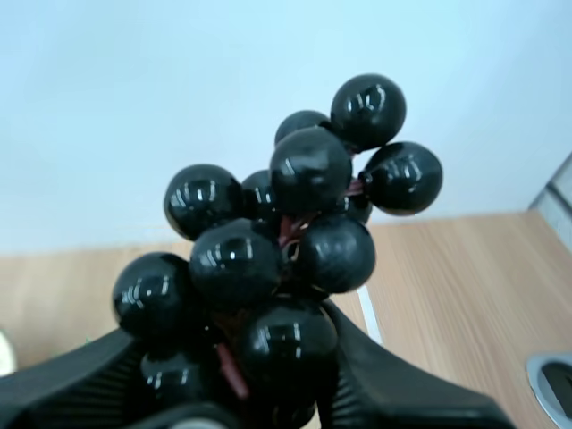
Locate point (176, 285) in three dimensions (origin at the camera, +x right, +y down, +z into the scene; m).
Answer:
(-0.030, 0.018, 0.092)

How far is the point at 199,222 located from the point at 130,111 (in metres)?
0.247

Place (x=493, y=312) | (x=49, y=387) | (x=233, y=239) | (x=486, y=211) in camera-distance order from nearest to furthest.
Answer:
(x=49, y=387), (x=233, y=239), (x=493, y=312), (x=486, y=211)

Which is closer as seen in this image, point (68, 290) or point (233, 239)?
point (233, 239)

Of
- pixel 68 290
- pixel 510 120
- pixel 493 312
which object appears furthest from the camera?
pixel 68 290

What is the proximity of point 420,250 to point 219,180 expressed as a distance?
1.280ft

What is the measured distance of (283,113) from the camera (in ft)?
1.048

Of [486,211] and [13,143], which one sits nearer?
[13,143]

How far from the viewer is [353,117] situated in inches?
4.00

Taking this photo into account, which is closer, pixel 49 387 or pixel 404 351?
pixel 49 387

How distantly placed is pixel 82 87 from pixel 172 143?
0.276 feet

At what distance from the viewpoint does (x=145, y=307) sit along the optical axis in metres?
0.088

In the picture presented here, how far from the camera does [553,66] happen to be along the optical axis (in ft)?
1.021

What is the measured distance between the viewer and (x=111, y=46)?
25.8cm

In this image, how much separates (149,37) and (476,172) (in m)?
0.365

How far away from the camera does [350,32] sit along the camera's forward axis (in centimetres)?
27.0

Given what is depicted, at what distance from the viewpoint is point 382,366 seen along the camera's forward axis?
7.8 cm

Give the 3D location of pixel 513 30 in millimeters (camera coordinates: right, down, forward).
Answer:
(184, -154, 282)

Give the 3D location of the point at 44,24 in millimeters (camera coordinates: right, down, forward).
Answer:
(-173, -136, 242)

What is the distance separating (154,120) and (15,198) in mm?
189

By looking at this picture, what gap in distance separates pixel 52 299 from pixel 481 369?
0.484 meters

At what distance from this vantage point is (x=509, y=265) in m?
0.422

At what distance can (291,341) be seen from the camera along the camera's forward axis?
8.3 cm
